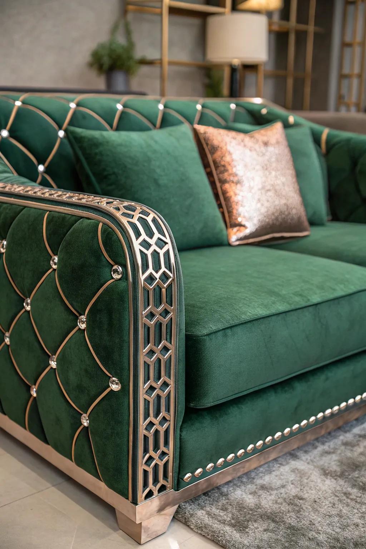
Question: Please estimate the real-world length of the green back cushion at x=153, y=178, taking its longest visible dimension. [m]
Answer: 0.58

Question: In the real world, how long is the gold sofa foot? [m]
Answer: 0.13

Question: What is the longest measurement of the metallic bronze throw pillow? [m]
Answer: 0.43

Question: the gold sofa foot vs the metallic bronze throw pillow, which is further away
Answer: metallic bronze throw pillow

